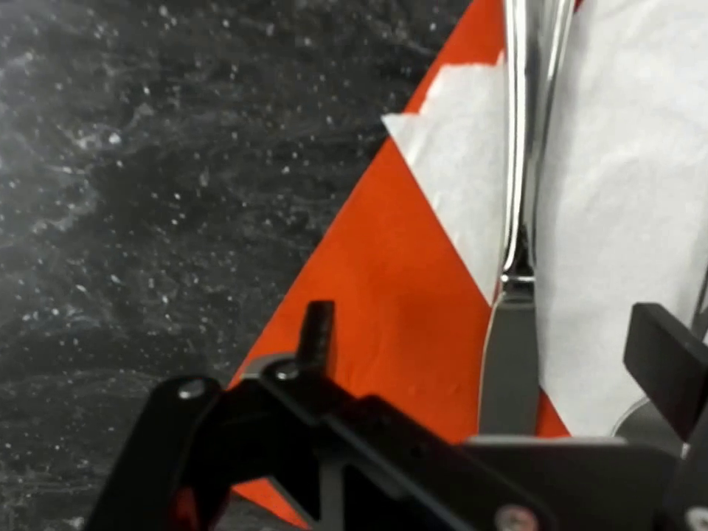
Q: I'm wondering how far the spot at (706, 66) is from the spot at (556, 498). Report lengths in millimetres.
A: 137 millimetres
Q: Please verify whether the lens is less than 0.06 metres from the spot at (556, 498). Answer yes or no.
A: no
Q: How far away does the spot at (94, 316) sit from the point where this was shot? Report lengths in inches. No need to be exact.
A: 7 inches
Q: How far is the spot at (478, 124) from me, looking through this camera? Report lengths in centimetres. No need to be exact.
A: 16 centimetres
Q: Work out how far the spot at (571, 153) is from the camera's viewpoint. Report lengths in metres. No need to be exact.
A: 0.16 metres
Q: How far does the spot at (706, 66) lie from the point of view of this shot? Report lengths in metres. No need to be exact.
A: 0.15 metres
